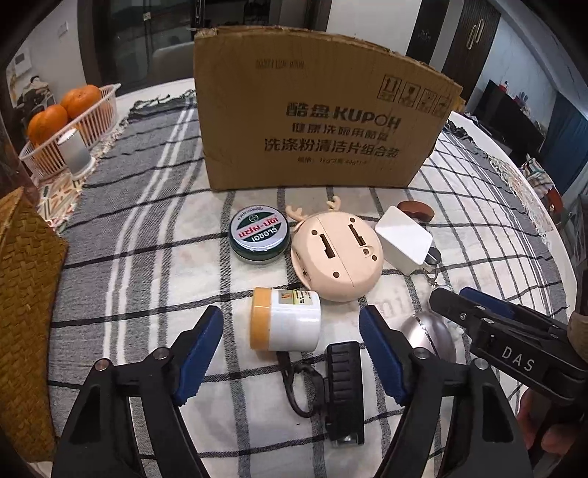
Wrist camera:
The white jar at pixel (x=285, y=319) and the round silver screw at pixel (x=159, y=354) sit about 6.9 cm from each other.
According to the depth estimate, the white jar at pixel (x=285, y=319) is 12.0 cm from the camera.
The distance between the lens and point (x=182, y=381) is 6.0 cm.
